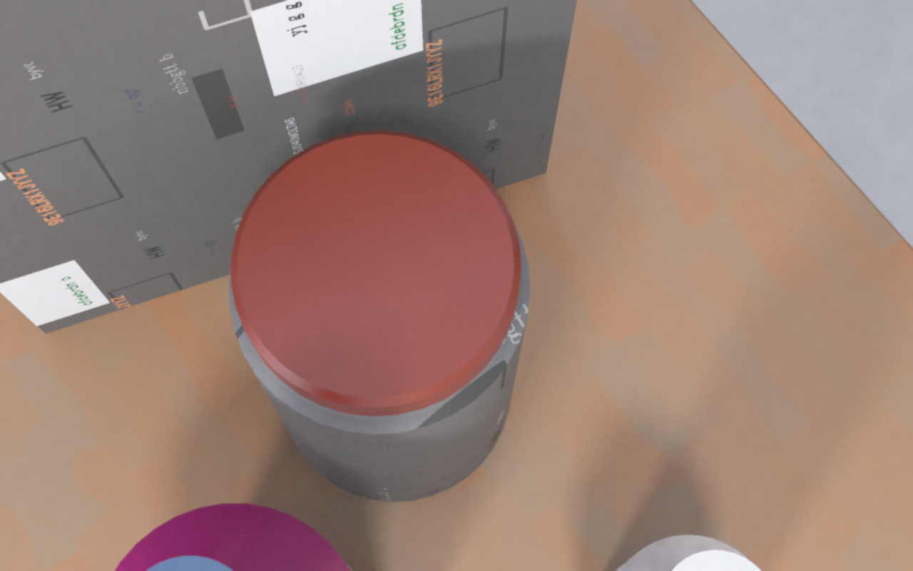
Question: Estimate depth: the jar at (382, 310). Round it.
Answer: 0.35 meters

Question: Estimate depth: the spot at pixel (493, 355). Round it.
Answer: 0.36 meters

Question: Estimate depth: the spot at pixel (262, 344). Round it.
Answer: 0.34 meters

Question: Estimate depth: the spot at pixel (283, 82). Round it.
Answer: 0.38 meters

